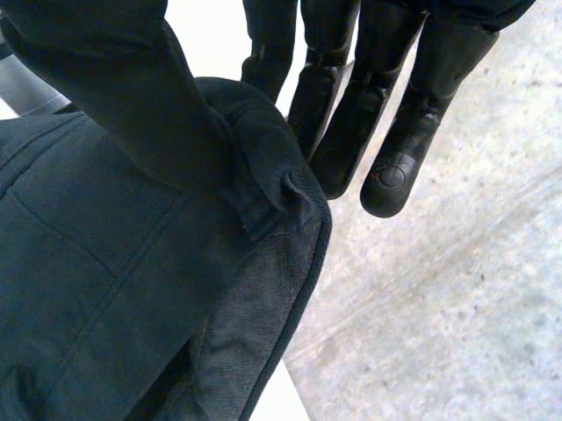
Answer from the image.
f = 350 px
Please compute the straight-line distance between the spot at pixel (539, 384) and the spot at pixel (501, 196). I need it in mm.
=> ~323 mm
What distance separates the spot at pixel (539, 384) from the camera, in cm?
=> ~53.4 cm
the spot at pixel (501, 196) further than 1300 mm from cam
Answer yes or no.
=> No
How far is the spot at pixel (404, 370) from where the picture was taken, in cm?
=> ~62.9 cm
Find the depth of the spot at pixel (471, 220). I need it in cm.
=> ~67.1 cm
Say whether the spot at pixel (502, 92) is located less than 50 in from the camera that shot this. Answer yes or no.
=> Yes
